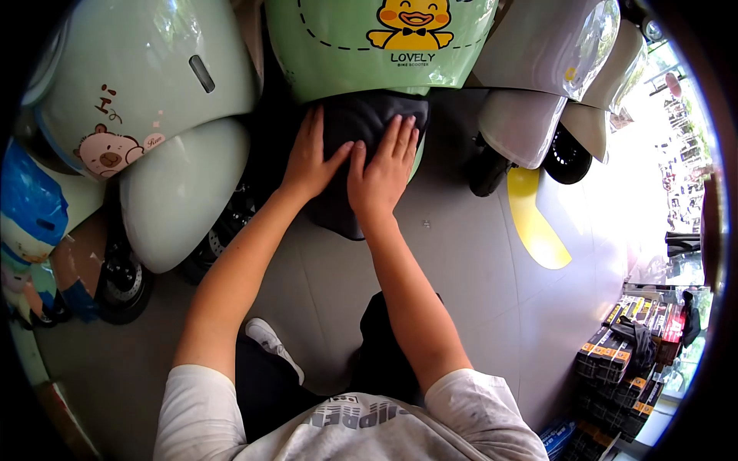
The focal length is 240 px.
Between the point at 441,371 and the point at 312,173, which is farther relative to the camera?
the point at 312,173

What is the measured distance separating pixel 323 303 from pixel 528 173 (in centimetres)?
116.4

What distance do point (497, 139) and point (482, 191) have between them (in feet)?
0.795

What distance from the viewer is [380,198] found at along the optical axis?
35.2 cm

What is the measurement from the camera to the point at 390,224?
0.369 m

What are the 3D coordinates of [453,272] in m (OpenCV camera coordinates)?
(0.361, 0.151, 0.853)

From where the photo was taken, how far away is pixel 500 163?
0.567m

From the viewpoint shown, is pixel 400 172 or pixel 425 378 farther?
pixel 400 172

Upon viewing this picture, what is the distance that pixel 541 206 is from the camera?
2.933ft

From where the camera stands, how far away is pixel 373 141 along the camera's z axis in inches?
13.84

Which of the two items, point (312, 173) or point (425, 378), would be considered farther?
point (312, 173)

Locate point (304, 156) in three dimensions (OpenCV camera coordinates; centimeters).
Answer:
(-8.9, -12.4, 36.1)

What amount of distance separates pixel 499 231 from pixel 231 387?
3.260 feet

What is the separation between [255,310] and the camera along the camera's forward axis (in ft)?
2.397

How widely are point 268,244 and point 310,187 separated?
0.360 feet

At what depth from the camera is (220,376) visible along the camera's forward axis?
0.676ft

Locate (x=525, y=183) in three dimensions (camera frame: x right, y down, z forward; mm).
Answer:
(884, -263, 1015)

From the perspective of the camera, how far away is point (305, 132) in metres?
0.374

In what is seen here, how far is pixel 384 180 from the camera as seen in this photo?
1.144 ft

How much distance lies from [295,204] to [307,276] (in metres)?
0.454

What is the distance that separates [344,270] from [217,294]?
1.785 feet
